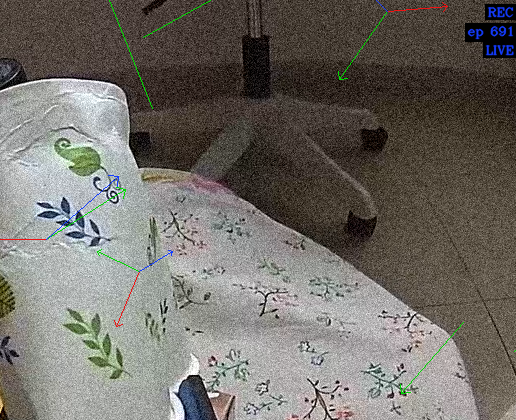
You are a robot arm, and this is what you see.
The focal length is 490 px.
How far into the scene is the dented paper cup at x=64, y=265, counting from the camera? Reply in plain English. Estimated at 88 mm.
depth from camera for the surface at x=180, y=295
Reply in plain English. Its depth is about 371 mm.
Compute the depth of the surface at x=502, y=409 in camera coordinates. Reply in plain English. It's 598 mm away.
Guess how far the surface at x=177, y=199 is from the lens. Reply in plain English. That's 470 mm.
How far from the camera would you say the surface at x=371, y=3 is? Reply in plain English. It's 1226 mm away.
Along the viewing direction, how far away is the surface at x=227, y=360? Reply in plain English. It's roughly 333 mm from the lens.
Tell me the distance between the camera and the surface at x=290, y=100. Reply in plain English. About 951 mm from the camera.
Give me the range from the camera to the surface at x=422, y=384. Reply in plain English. About 322 mm from the camera.
